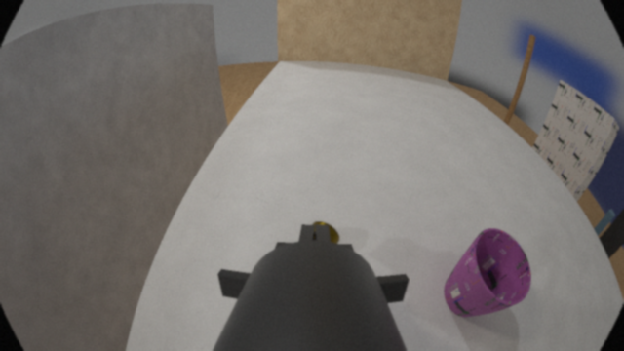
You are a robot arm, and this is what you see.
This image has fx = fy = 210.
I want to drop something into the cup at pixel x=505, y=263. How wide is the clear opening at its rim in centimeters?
6.9

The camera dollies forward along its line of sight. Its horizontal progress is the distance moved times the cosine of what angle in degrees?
41

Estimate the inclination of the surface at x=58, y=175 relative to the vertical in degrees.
0

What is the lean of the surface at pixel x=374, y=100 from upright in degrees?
90

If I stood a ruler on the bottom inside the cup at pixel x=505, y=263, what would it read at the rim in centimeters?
5.8

